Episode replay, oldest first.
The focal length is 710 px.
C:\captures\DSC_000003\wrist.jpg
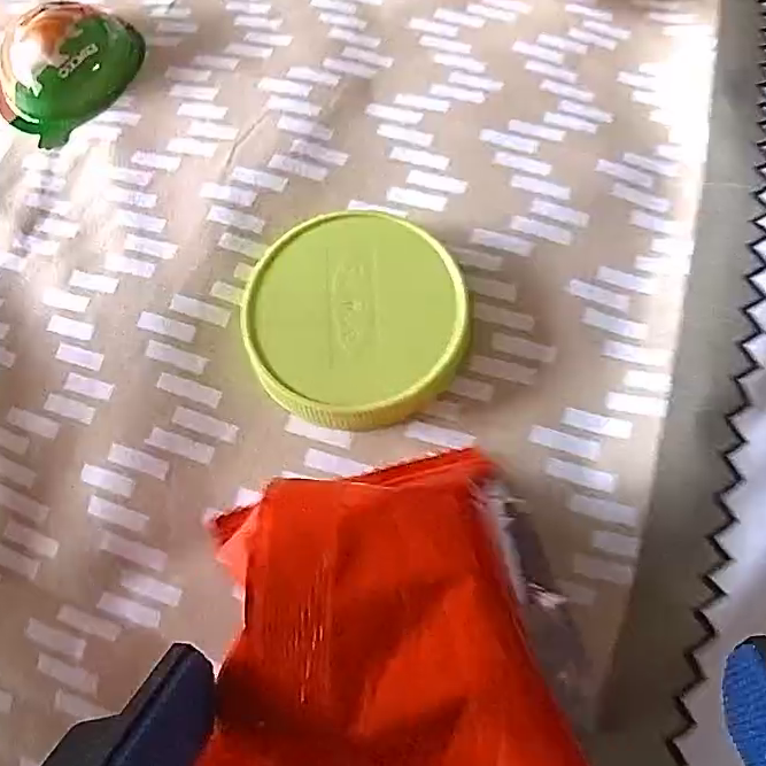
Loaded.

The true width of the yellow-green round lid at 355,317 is 5 cm.
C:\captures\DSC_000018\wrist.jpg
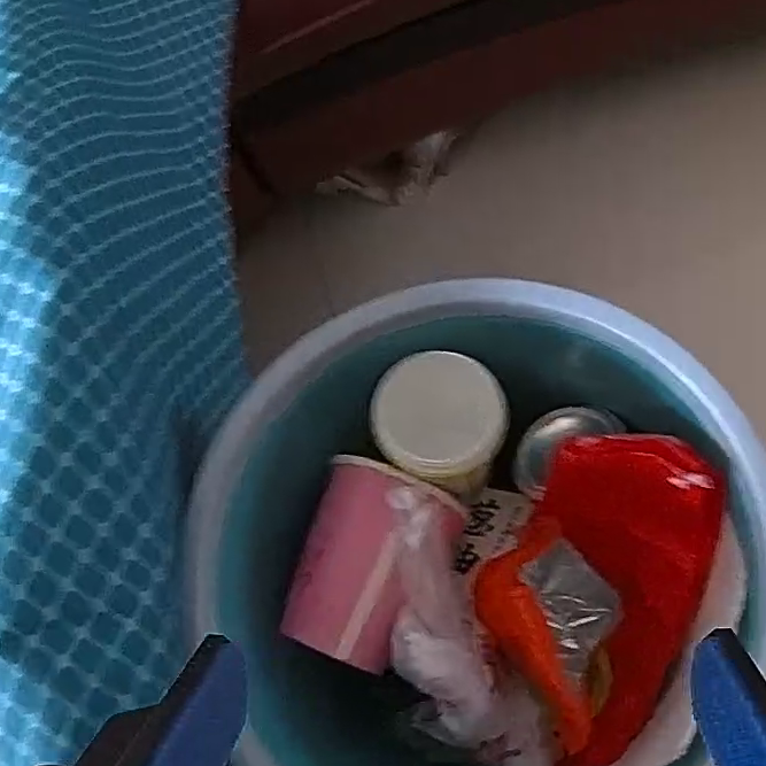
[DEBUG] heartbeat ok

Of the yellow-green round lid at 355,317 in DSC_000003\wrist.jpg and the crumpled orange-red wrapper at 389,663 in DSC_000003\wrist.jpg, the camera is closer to the crumpled orange-red wrapper.
